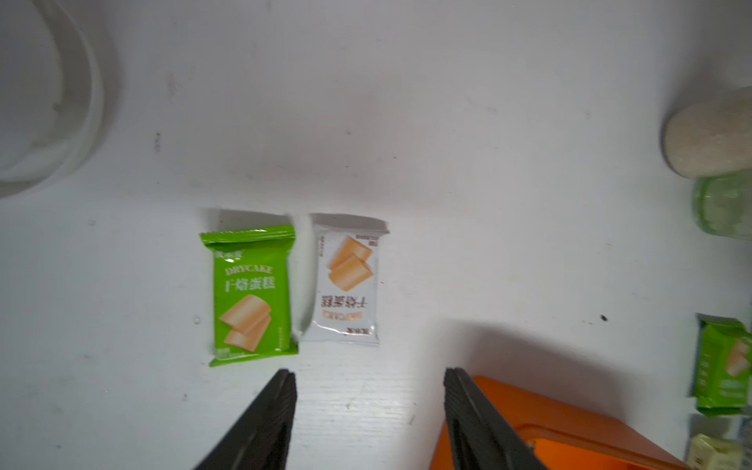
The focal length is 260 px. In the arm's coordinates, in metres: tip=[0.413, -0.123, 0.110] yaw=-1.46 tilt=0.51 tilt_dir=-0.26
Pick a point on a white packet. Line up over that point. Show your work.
White packet: pixel (343, 320)
Where the gripper would land: (347, 310)
Error right in the image ≈ -0.003 m
Error up in the image ≈ -0.007 m
Image right, in the arm's axes = (cos(yaw), sin(yaw)) = (cos(-1.46), sin(-1.46)) = (0.111, -0.994)
Image up, in the arm's axes = (-sin(yaw), cos(yaw)) = (0.994, 0.111)
Move = error right · image right + error up · image up = -0.003 · (0.111, -0.994) + (-0.007) · (0.994, 0.111) = (-0.007, 0.002) m
Goal = tip + move = (0.413, -0.123) + (-0.007, 0.002) = (0.406, -0.121) m
Distance to move = √((-0.007)² + 0.002²) = 0.007 m
Already lined up (within 0.02 m)? 0.007 < 0.02, so yes
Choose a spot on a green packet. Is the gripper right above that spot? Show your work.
Green packet: pixel (252, 292)
Where the gripper would land: (347, 310)
Error right in the image ≈ -0.060 m
Error up in the image ≈ 0.014 m
Image right, in the arm's axes = (cos(yaw), sin(yaw)) = (cos(-1.46), sin(-1.46)) = (0.111, -0.994)
Image up, in the arm's axes = (-sin(yaw), cos(yaw)) = (0.994, 0.111)
Move = error right · image right + error up · image up = -0.060 · (0.111, -0.994) + 0.014 · (0.994, 0.111) = (0.007, 0.061) m
Goal = tip + move = (0.413, -0.123) + (0.007, 0.061) = (0.420, -0.062) m
Distance to move = √(0.007² + 0.061²) = 0.061 m
Lined up (within 0.02 m)? 0.061 ≥ 0.02, so no
